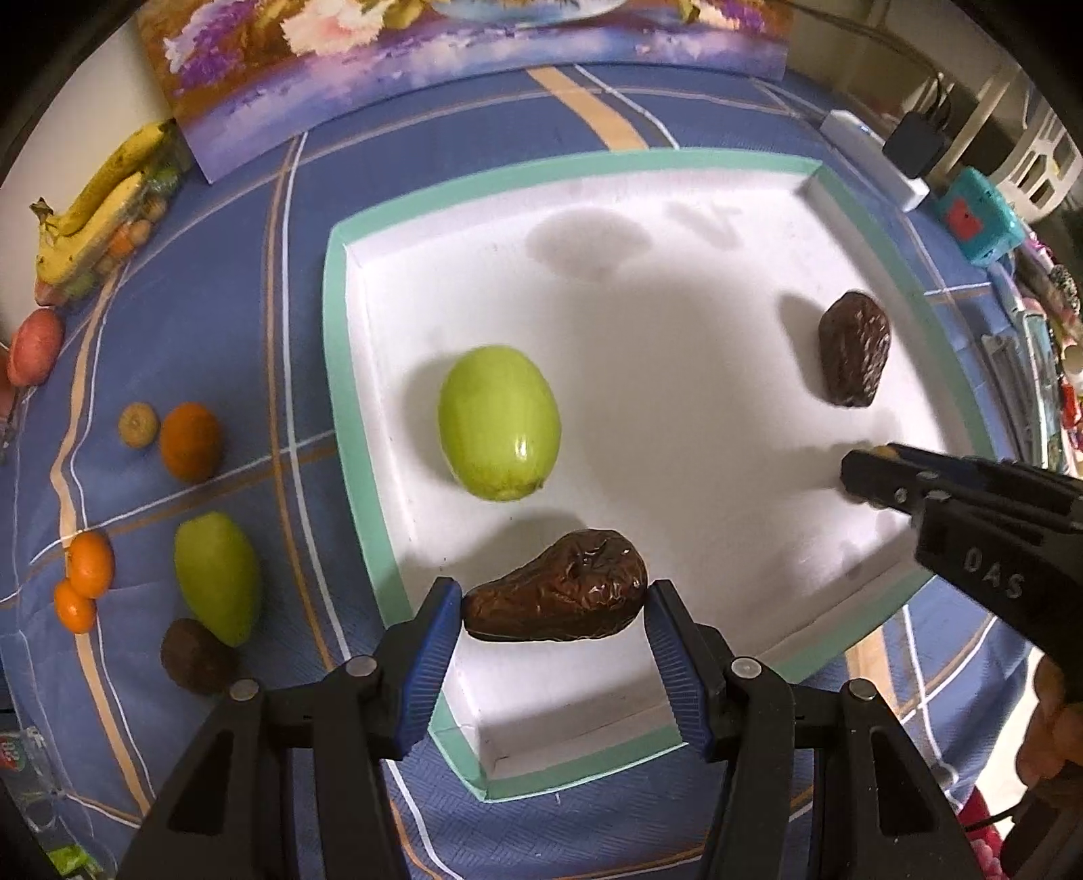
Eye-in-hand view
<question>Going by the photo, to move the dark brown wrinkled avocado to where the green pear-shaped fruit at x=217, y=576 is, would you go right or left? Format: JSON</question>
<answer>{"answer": "left"}</answer>
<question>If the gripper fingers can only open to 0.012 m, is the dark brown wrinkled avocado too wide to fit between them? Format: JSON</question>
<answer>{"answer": true}</answer>
